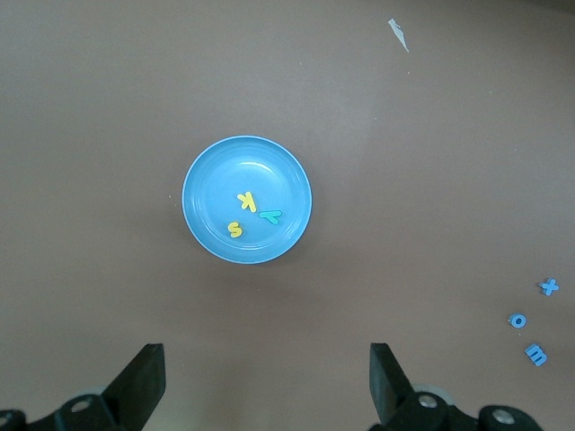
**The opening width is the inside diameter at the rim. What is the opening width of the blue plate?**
around 186 millimetres

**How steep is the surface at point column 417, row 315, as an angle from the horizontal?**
around 0 deg

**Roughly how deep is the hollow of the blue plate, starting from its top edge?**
around 20 millimetres

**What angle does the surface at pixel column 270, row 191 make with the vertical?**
around 90 deg

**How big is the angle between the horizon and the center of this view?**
around 81 deg

